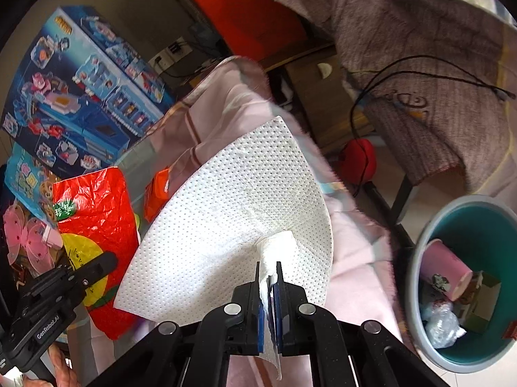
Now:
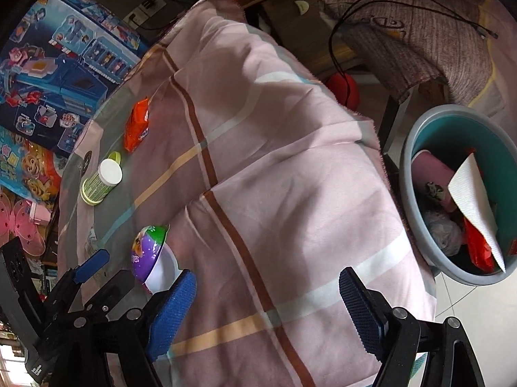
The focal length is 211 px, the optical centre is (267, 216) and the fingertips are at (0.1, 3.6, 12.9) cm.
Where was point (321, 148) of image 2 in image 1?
[333, 282]
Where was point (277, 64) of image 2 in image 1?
[300, 166]
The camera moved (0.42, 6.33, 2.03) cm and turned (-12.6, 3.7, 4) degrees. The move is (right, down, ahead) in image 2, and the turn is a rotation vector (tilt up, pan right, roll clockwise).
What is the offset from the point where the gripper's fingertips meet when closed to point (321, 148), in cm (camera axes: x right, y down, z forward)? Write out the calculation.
In image 1: (333, 282)
Lens distortion: too large to triangulate
Depth by eye: about 14.4 cm
Right of the camera: about 3.9 cm
Down from the camera: about -5.0 cm
From the fingertips = (right, down, depth) - fingertips = (3.9, -5.0, 14.4) - (0.1, 3.6, 12.9) = (3.8, -8.6, 1.5) cm
Between the fingers? no
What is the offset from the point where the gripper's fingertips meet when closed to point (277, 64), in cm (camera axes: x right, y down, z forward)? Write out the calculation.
In image 1: (300, 166)
Lens distortion: too large to triangulate
Depth by eye: about 17.8 cm
Right of the camera: about 1.0 cm
Down from the camera: about -15.9 cm
From the fingertips = (right, down, depth) - fingertips = (1.0, -15.9, 17.8) - (0.1, 3.6, 12.9) = (0.9, -19.5, 4.9) cm
Between the fingers? no
